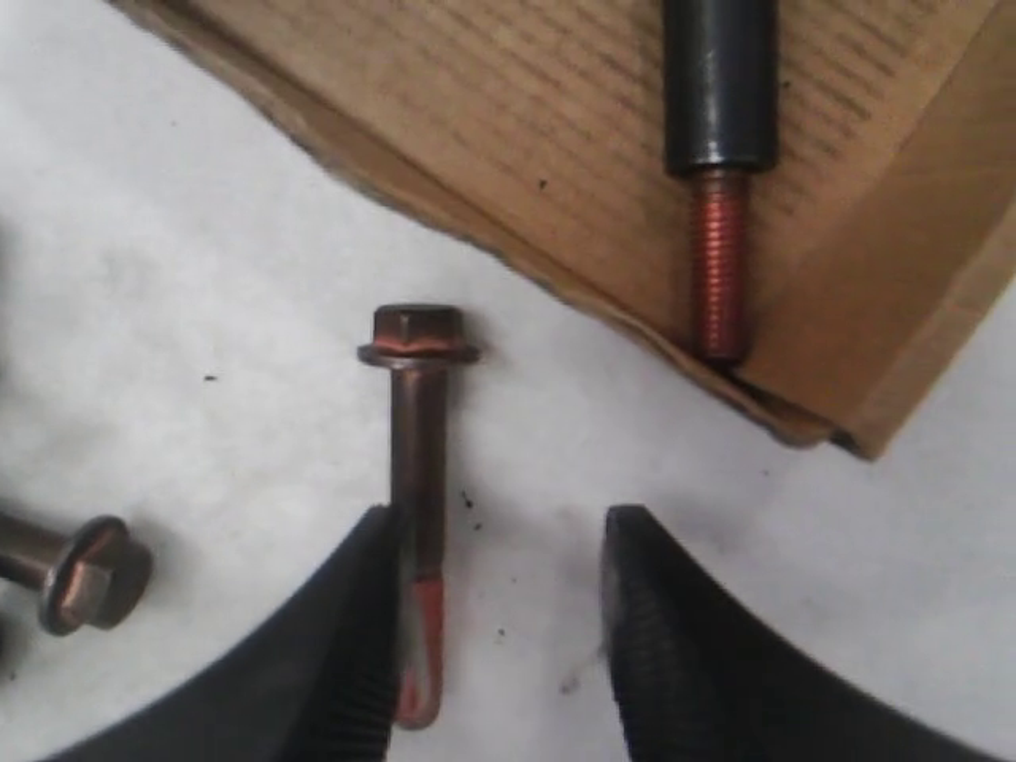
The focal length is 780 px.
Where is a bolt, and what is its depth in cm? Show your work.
Position in the image: (415, 477)
Endpoints: (418, 305), (418, 729)
Size in pixels = 729 - 305 = 424 px
Real size ≈ 7.5 cm
Distance from the camera = focal length · real size / size in pixels = 780 · 7.5 / 424 = 13.8 cm
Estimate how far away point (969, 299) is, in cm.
9.9
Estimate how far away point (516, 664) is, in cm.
14.3
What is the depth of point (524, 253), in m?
0.117
